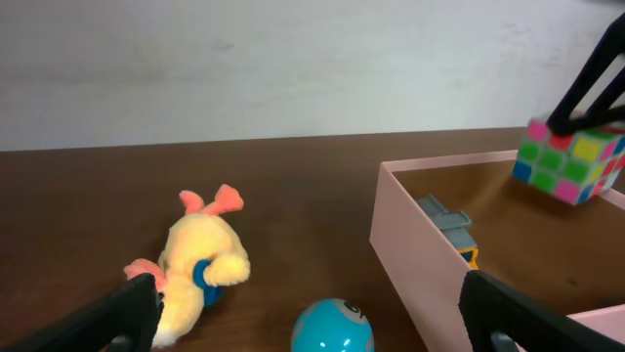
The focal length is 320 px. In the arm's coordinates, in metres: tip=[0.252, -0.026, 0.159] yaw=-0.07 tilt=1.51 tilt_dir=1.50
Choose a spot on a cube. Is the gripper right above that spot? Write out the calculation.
Cube: at (571, 158)
Where the gripper would land: below the image
Error right in the image ≈ 0.203 m
Error up in the image ≈ 0.157 m
Image right, in the arm's axes = (cos(yaw), sin(yaw)) = (cos(-0.07), sin(-0.07)) = (0.998, -0.070)
Image up, in the arm's axes = (-sin(yaw), cos(yaw)) = (0.070, 0.998)
Move = error right * image right + error up * image up = 0.203 * (0.998, -0.070) + 0.157 * (0.070, 0.998) = (0.214, 0.142) m
New position = tip + move = (0.252, -0.026) + (0.214, 0.142) = (0.466, 0.116) m
Distance to move = sqrt(0.214^2 + 0.142^2) = 0.257 m
Lined up (within 0.02 m)? 0.257 >= 0.02, so no
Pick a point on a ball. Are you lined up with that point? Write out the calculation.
Ball: at (332, 328)
Where the gripper would land: below the image
Error right in the image ≈ 0.014 m
Error up in the image ≈ 0.066 m
Image right, in the arm's axes = (cos(yaw), sin(yaw)) = (cos(-0.07), sin(-0.07)) = (0.998, -0.070)
Image up, in the arm's axes = (-sin(yaw), cos(yaw)) = (0.070, 0.998)
Move = error right * image right + error up * image up = 0.014 * (0.998, -0.070) + 0.066 * (0.070, 0.998) = (0.019, 0.065) m
New position = tip + move = (0.252, -0.026) + (0.019, 0.065) = (0.271, 0.039) m
Distance to move = sqrt(0.019^2 + 0.065^2) = 0.068 m
Lined up (within 0.02 m)? 0.068 >= 0.02, so no
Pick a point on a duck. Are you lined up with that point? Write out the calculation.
Duck: at (203, 263)
Where the gripper would land: below the image
Error right in the image ≈ -0.090 m
Error up in the image ≈ 0.129 m
Image right, in the arm's axes = (cos(yaw), sin(yaw)) = (cos(-0.07), sin(-0.07)) = (0.998, -0.070)
Image up, in the arm's axes = (-sin(yaw), cos(yaw)) = (0.070, 0.998)
Move = error right * image right + error up * image up = -0.090 * (0.998, -0.070) + 0.129 * (0.070, 0.998) = (-0.081, 0.135) m
New position = tip + move = (0.252, -0.026) + (-0.081, 0.135) = (0.171, 0.109) m
Distance to move = sqrt((-0.081)^2 + 0.135^2) = 0.157 m
Lined up (within 0.02 m)? 0.157 >= 0.02, so no
